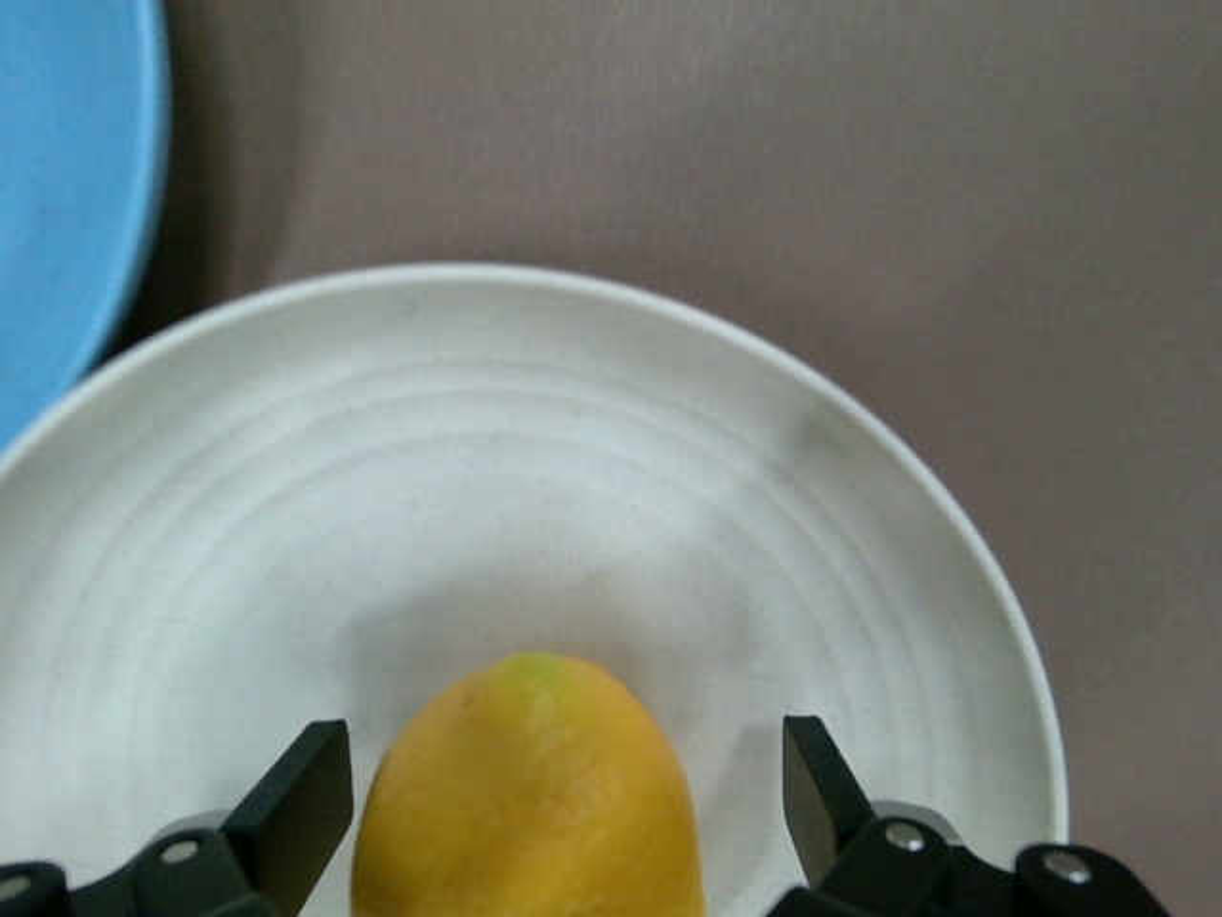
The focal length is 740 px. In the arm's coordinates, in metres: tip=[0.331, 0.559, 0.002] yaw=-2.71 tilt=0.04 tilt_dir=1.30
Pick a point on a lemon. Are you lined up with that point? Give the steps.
Lemon: pixel (527, 791)
Going straight down, the gripper lands at: (567, 730)
Offset right in the picture ≈ -0.003 m
Offset up in the picture ≈ 0.013 m (as if seen from straight overhead; perspective puts the point's pixel below the landing spot)
Picture right, in the arm's axes = (cos(yaw), sin(yaw)) = (cos(-2.71), sin(-2.71)) = (-0.908, -0.418)
Picture up, in the arm's axes = (-sin(yaw), cos(yaw)) = (0.418, -0.908)
Move = offset right × picture right + offset up × picture up = -0.003 × (-0.908, -0.418) + 0.013 × (0.418, -0.908) = (0.008, -0.011) m
New position = tip + move = (0.331, 0.559) + (0.008, -0.011) = (0.339, 0.548) m
Length of the move = √(0.008² + (-0.011)²) = 0.014 m
Lined up (within 0.02 m)? 0.014 < 0.02, so yes
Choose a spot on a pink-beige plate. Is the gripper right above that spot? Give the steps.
Pink-beige plate: pixel (573, 476)
Going straight down, the gripper lands at: (567, 730)
Offset right in the picture ≈ 0.004 m
Offset up in the picture ≈ 0.058 m
Picture right, in the arm's axes = (cos(yaw), sin(yaw)) = (cos(-2.71), sin(-2.71)) = (-0.908, -0.418)
Picture up, in the arm's axes = (-sin(yaw), cos(yaw)) = (0.418, -0.908)
Move = offset right × picture right + offset up × picture up = 0.004 × (-0.908, -0.418) + 0.058 × (0.418, -0.908) = (0.021, -0.054) m
New position = tip + move = (0.331, 0.559) + (0.021, -0.054) = (0.352, 0.505) m
Length of the move = √(0.021² + (-0.054)²) = 0.058 m
Lined up (within 0.02 m)? 0.058 ≥ 0.02, so no
